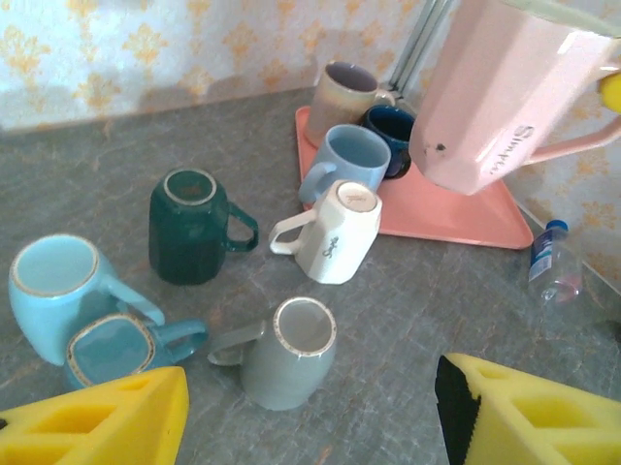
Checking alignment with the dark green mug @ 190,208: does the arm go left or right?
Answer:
left
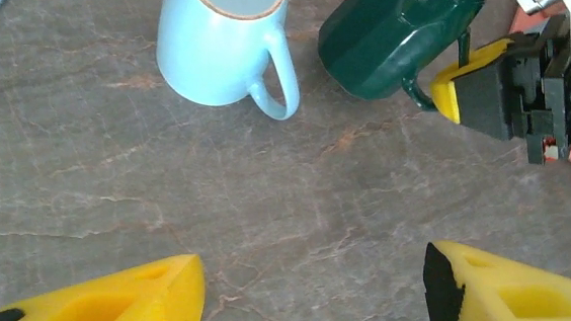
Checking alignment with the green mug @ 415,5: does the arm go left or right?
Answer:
right
